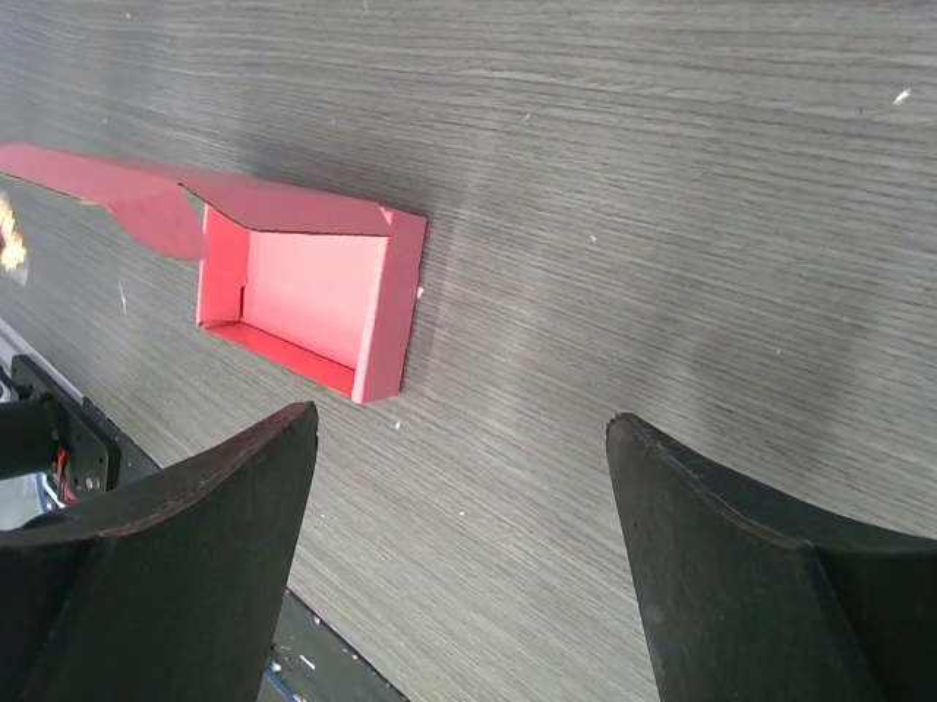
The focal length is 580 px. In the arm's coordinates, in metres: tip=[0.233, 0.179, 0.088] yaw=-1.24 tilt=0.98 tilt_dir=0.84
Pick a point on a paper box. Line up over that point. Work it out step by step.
Paper box: at (311, 274)
Going straight down, the gripper lands at: (581, 390)
Gap right in the image: about -0.145 m
Gap up in the image: about 0.047 m
Image right, in the arm's axes = (cos(yaw), sin(yaw)) = (cos(-1.24), sin(-1.24)) = (0.325, -0.946)
Image up, in the arm's axes = (-sin(yaw), cos(yaw)) = (0.946, 0.325)
Move = gap right * image right + gap up * image up = -0.145 * (0.325, -0.946) + 0.047 * (0.946, 0.325) = (-0.003, 0.152) m
New position = tip + move = (0.233, 0.179) + (-0.003, 0.152) = (0.230, 0.331) m
Distance to move = sqrt((-0.003)^2 + 0.152^2) = 0.152 m
Lined up already (within 0.02 m)? 0.152 >= 0.02, so no
